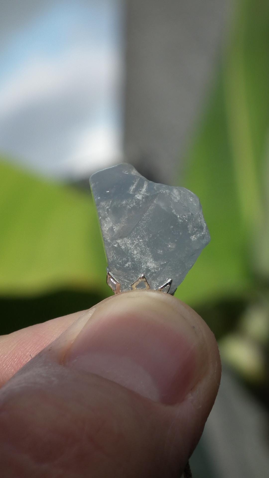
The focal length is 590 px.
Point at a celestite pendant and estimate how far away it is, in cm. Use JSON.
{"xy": [147, 230], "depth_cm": 6.9}
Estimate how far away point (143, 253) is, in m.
0.070
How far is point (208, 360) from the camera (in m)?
0.062
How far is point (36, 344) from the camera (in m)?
0.078
